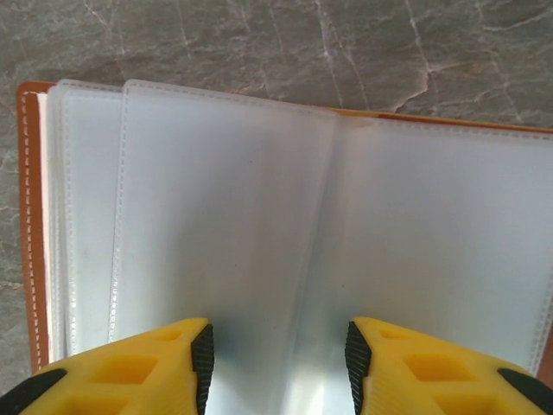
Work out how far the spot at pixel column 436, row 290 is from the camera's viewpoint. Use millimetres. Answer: 88 millimetres.
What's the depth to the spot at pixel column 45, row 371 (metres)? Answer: 0.063 metres.
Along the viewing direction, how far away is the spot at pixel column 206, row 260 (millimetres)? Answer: 96 millimetres.
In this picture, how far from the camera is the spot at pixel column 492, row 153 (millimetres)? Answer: 81 millimetres.
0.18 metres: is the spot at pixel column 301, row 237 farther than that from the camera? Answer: No.
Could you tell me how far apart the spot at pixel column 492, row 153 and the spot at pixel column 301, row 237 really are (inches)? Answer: 2.0 inches.
